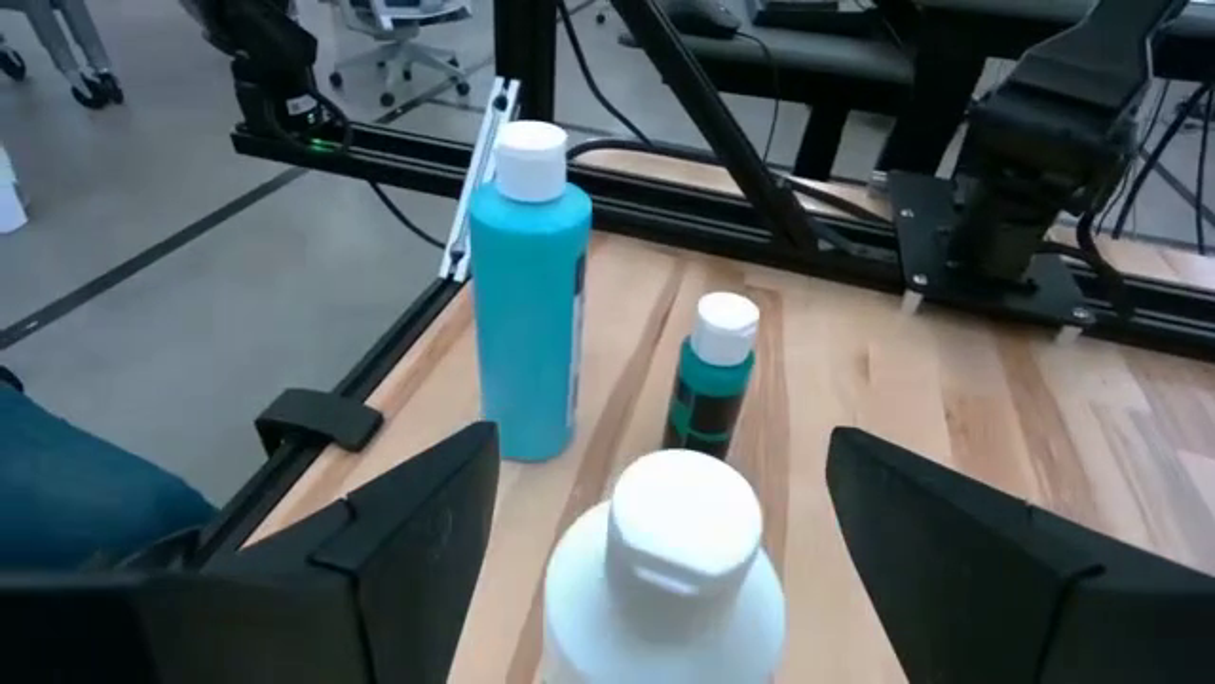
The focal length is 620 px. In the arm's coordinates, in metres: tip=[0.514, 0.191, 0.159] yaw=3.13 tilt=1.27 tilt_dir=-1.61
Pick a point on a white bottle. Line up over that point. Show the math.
White bottle: pixel (676, 513)
Spot straight below the gripper: (663, 471)
Gap right in the picture ≈ 0.002 m
Gap up in the picture ≈ -0.009 m
Picture right, in the arm's axes = (cos(yaw), sin(yaw)) = (cos(3.13), sin(3.13)) = (-1.000, 0.012)
Picture up, in the arm's axes = (-sin(yaw), cos(yaw)) = (-0.012, -1.000)
Move = gap right · picture right + gap up · picture up = 0.002 · (-1.000, 0.012) + (-0.009) · (-0.012, -1.000) = (-0.002, 0.009) m
Target = tip + move = (0.514, 0.191) + (-0.002, 0.009) = (0.512, 0.200) m
Length of the move = √((-0.002)² + 0.009²) = 0.009 m
Lined up to begin with (within 0.02 m)? 0.009 < 0.02, so yes
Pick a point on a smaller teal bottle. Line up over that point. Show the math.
Smaller teal bottle: pixel (718, 344)
Spot straight below the gripper: (663, 471)
Gap right in the picture ≈ 0.042 m
Gap up in the picture ≈ 0.135 m
Picture right, in the arm's axes = (cos(yaw), sin(yaw)) = (cos(3.13), sin(3.13)) = (-1.000, 0.012)
Picture up, in the arm's axes = (-sin(yaw), cos(yaw)) = (-0.012, -1.000)
Move = gap right · picture right + gap up · picture up = 0.042 · (-1.000, 0.012) + 0.135 · (-0.012, -1.000) = (-0.044, -0.134) m
Target = tip + move = (0.514, 0.191) + (-0.044, -0.134) = (0.470, 0.057) m
Length of the move = √((-0.044)² + (-0.134)²) = 0.141 m
Lined up to begin with (within 0.02 m)? 0.141 ≥ 0.02, so no
